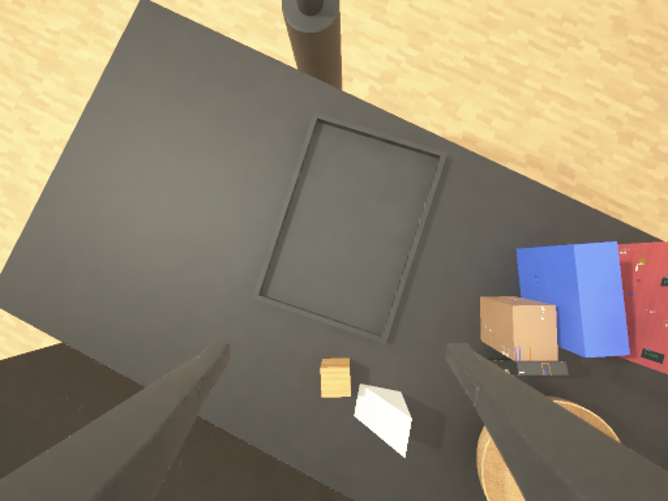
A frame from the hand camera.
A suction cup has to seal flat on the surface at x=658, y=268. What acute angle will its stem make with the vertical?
90 deg.
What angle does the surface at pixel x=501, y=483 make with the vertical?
47 deg.
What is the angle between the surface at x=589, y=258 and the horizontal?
0 deg.
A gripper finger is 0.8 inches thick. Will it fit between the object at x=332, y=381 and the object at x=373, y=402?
No.
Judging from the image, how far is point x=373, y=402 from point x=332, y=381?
2.7 inches.
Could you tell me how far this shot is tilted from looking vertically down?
3 deg.
